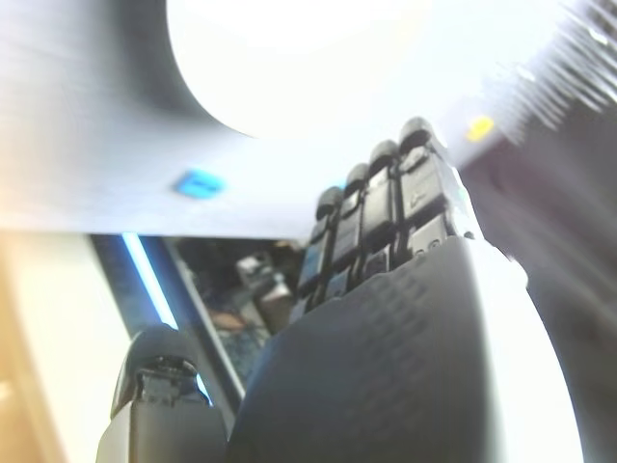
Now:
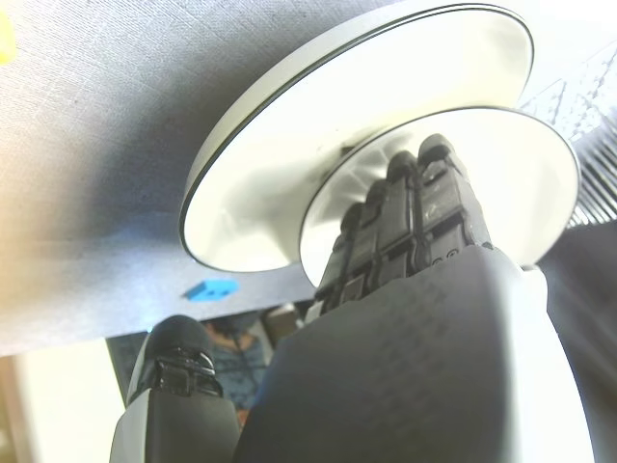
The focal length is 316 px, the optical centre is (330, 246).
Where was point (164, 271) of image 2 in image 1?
[154, 140]
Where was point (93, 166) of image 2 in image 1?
out of view
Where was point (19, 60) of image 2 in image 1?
out of view
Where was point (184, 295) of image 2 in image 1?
[170, 186]
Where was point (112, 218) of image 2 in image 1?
[109, 41]
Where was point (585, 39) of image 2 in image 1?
out of view
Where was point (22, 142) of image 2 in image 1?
out of view
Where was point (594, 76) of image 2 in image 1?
out of view
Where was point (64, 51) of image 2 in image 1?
out of view
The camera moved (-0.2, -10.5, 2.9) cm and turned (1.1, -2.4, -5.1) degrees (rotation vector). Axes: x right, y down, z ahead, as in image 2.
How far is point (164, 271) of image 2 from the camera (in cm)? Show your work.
In image 1: (154, 140)
Lens distortion: small
Corrected for the turn = (154, 140) rotated by (-1.1, 2.4, 5.1) degrees = (181, 135)
Parallax in y = 135 - 271 = -136 px
Pixels from centre = 135 - 246 = -111 px
Depth = (focal length * move down - pixels from centre * move ahead) / parallax = (316 * (-10.5) - (-111) * 2.9) / (-136) = (-3318 - (-321.9)) / (-136) = -2996.1 / (-136) = 22.0 cm
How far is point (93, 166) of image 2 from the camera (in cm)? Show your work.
In image 1: out of view, so can't triangulate
Depth ≈ 11.7 cm
